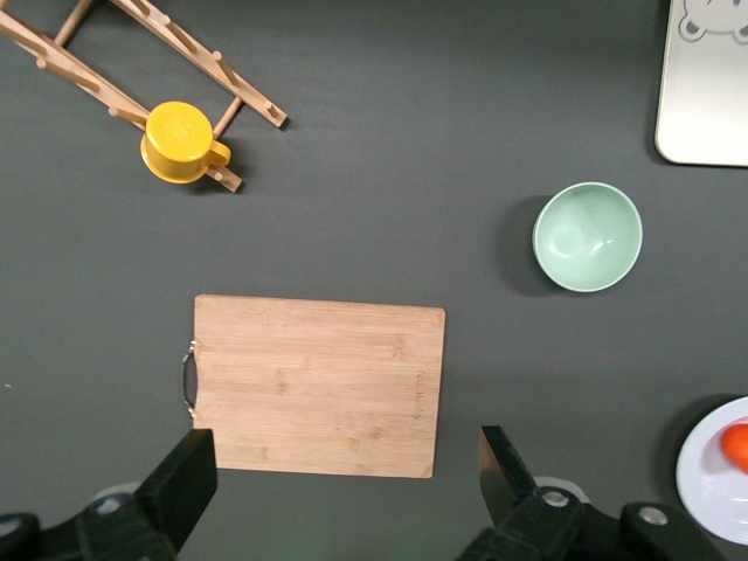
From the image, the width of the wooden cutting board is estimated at 13 in.
